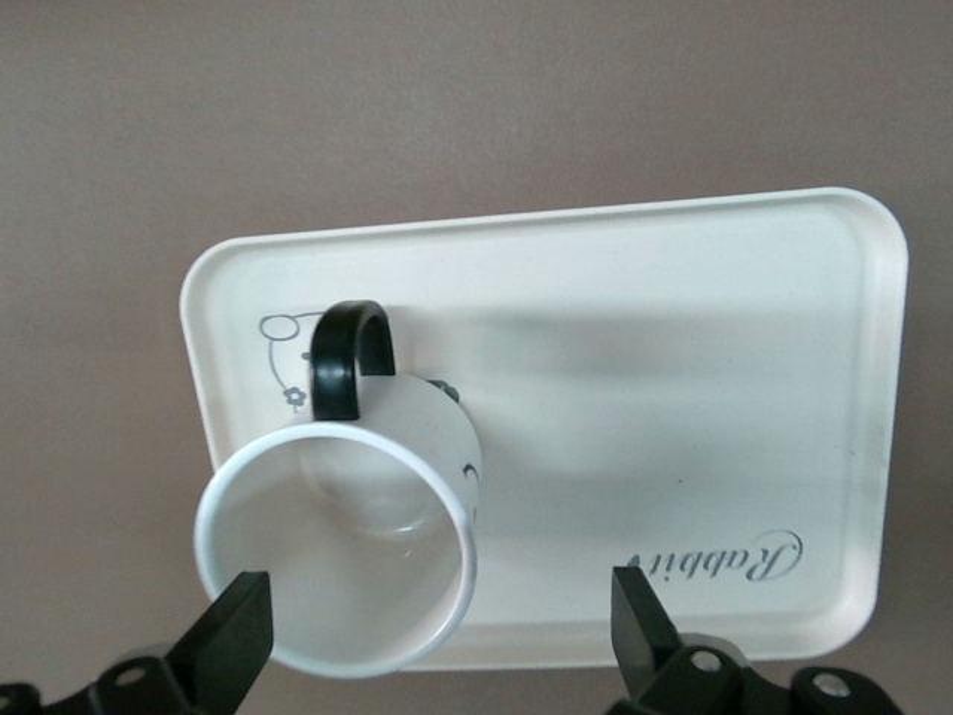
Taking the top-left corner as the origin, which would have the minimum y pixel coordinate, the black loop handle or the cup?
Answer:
The black loop handle.
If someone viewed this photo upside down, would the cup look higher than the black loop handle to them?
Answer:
Yes.
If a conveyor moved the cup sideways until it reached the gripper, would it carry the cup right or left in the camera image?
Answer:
Right.
